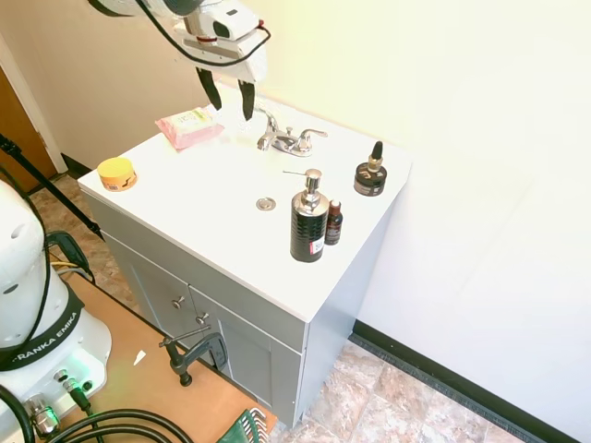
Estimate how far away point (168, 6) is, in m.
0.49
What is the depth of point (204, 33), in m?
0.60
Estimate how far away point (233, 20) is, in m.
0.57
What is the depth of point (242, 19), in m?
0.58
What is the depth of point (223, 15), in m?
0.58
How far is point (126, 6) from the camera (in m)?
0.51
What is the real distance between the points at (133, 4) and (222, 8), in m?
0.14
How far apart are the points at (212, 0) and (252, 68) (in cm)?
11.4
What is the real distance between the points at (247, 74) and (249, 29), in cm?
7.2
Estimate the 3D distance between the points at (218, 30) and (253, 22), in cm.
5.9
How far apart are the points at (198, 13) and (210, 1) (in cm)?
2.7
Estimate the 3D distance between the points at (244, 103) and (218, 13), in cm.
16.5
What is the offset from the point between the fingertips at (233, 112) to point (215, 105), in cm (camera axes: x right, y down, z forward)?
-3.8, -1.5, 0.6
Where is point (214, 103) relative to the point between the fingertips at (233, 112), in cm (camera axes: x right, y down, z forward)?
-3.9, -1.8, 0.1
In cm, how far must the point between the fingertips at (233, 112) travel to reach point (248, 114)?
5.1
